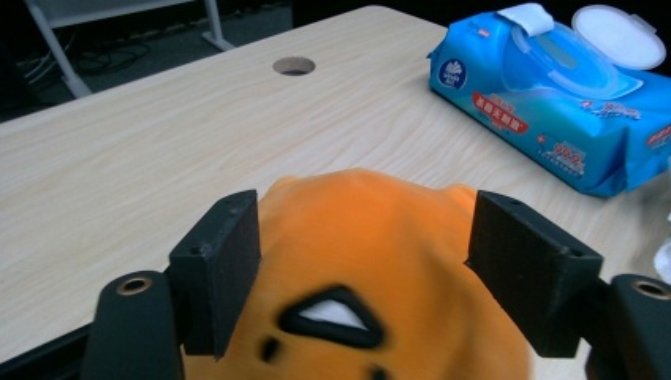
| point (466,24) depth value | 0.331 metres |
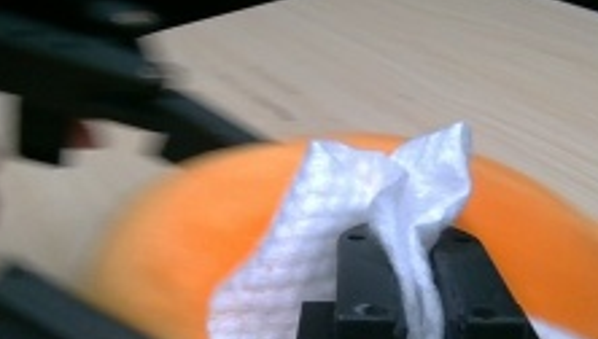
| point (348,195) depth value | 0.106 metres |
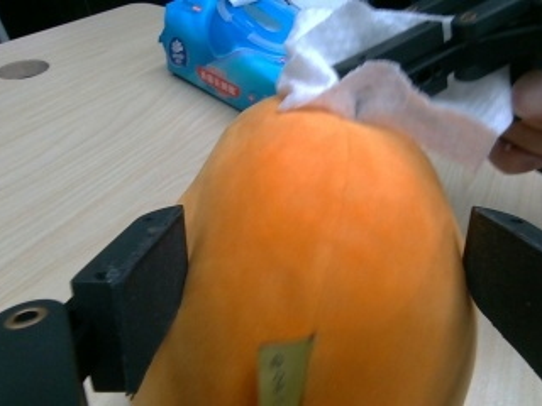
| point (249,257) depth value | 0.097 metres |
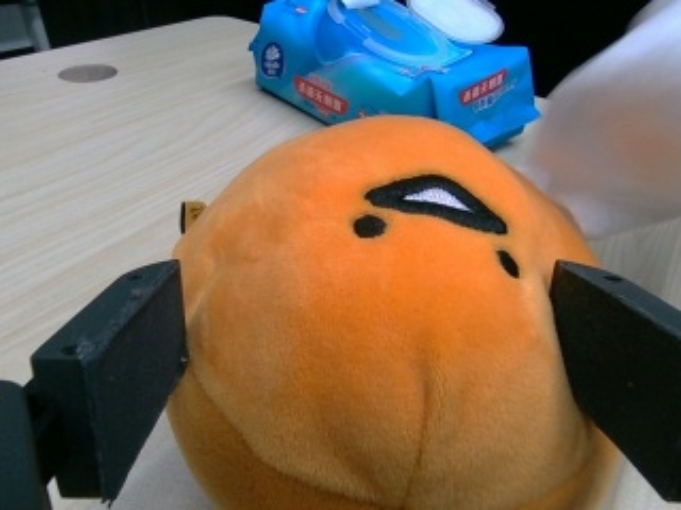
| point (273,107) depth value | 0.377 metres |
